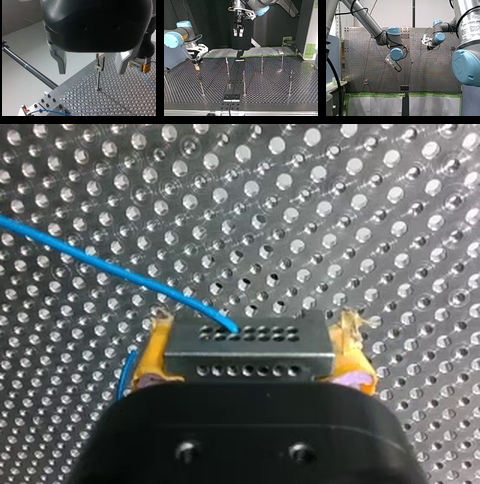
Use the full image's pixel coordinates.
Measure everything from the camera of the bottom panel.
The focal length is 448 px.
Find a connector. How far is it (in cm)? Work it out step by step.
Location: (243, 364)
Endpoints: (161, 346), (332, 346)
Span in the image = 332 - 161 = 171 px
Actual span ≈ 4.5 cm
Distance from the camera = focal length * actual span / span in the image = 448 * 4.5 / 171 = 11.8 cm
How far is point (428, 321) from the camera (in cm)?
29.0
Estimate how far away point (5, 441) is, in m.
0.44
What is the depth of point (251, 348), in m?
0.12
